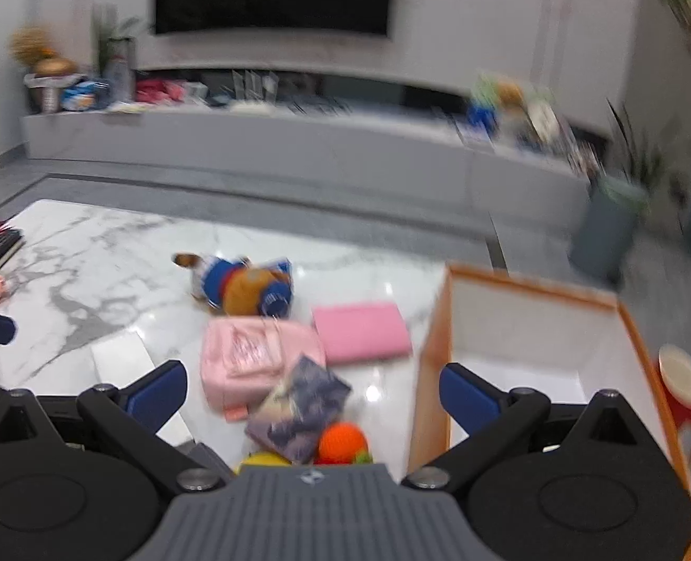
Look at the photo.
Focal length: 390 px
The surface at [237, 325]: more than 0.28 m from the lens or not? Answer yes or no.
yes

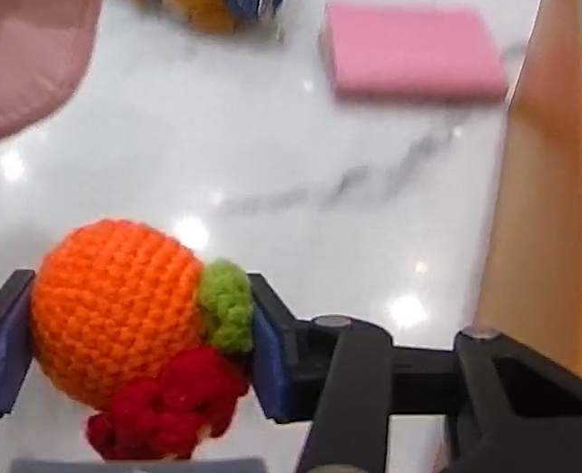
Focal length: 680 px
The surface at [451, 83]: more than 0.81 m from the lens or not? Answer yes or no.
no

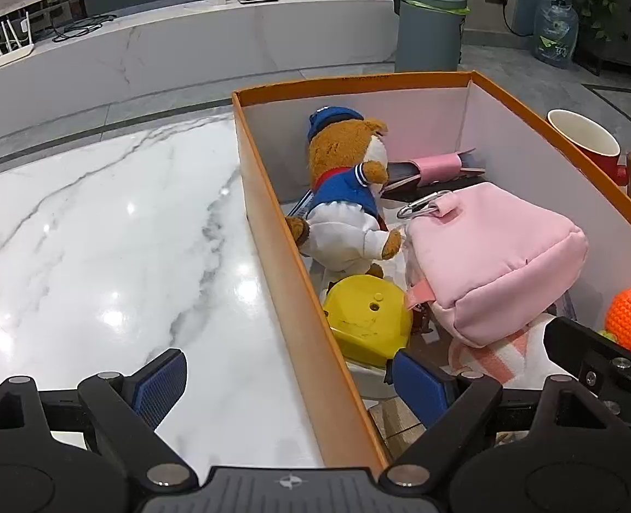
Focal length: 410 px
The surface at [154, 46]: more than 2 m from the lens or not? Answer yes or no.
no

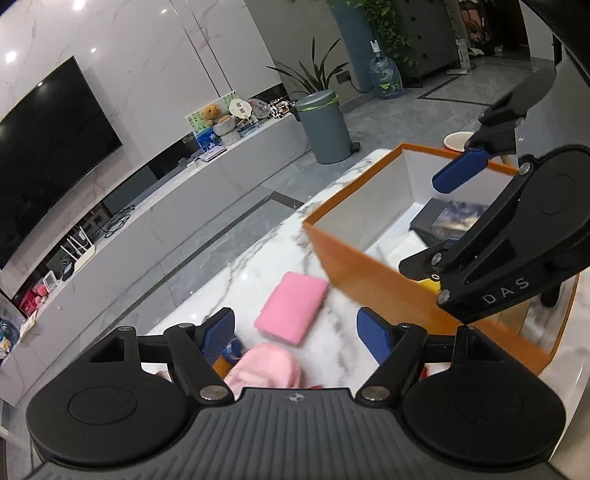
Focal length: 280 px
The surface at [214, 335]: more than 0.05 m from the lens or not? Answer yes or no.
yes

